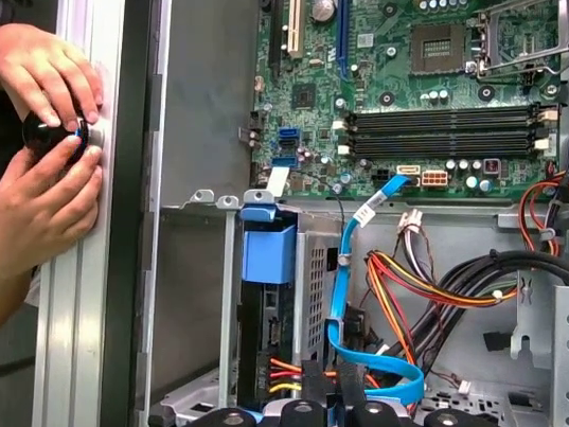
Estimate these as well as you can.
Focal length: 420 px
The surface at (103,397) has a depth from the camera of 23cm.
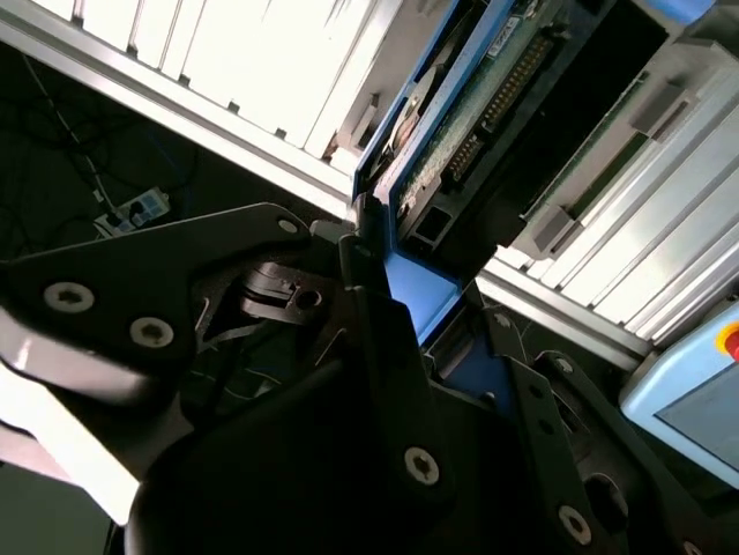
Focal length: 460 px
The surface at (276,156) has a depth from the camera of 37cm.
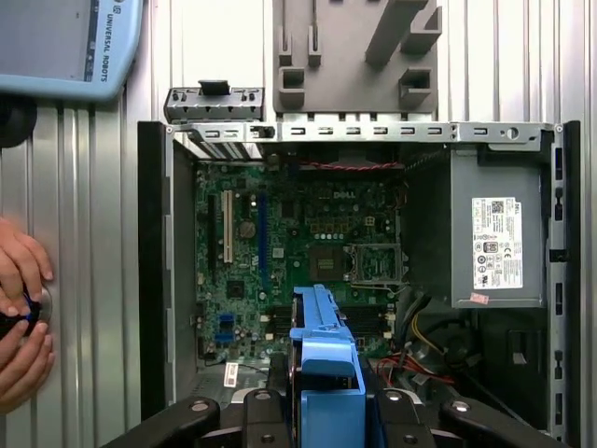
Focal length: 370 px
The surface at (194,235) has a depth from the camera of 44cm.
